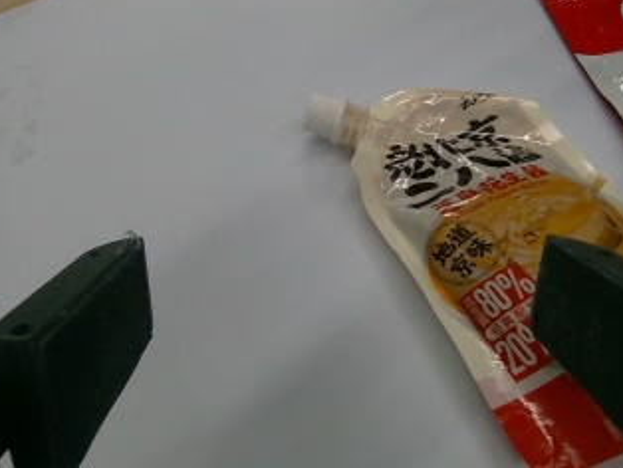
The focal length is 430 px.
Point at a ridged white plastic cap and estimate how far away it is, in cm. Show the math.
Location: (324, 114)
Endpoints: (320, 135), (328, 98)
Size in the image = sqrt((328 - 320)^2 + (135 - 98)^2) = 38 px
Physical size: about 1.6 cm
Depth = focal length * physical size / size in the image = 430 * 1.6 / 38 = 18.1 cm
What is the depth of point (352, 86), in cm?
22.7
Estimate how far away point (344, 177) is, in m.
0.19
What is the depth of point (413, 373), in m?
0.14
